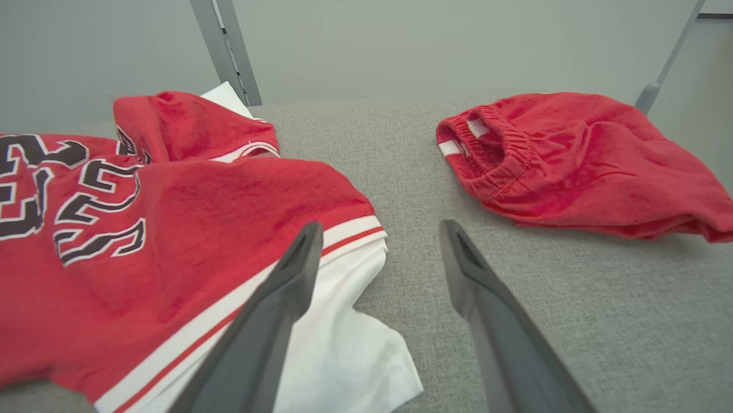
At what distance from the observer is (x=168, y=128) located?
0.230m

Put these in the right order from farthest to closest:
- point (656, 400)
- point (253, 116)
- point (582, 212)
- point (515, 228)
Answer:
point (253, 116), point (515, 228), point (582, 212), point (656, 400)

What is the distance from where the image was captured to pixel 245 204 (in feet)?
0.550

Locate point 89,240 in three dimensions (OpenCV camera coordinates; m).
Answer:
(-0.169, 0.021, 0.176)

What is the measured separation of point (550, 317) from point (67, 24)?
89.2cm

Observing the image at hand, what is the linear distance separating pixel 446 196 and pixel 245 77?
23.88 inches

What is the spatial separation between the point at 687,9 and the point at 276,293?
1014mm

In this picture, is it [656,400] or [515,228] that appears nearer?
[656,400]

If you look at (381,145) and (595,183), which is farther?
(381,145)

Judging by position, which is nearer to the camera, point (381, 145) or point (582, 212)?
point (582, 212)

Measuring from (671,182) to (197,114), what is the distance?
33.8cm

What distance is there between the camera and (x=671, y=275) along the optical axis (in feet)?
0.553

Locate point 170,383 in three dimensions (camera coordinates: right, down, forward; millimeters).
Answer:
(-89, 80, 131)

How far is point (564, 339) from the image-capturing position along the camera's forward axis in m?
0.145

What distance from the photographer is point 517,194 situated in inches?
7.07

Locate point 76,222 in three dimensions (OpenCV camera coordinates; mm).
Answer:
(-181, 10, 179)

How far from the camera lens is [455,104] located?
35.4 cm

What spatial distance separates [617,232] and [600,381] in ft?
0.311

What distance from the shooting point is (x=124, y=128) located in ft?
0.731

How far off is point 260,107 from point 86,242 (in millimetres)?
253

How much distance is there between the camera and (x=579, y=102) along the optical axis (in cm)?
25.3

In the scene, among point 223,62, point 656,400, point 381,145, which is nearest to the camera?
point 656,400

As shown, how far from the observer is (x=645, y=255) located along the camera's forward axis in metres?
0.179
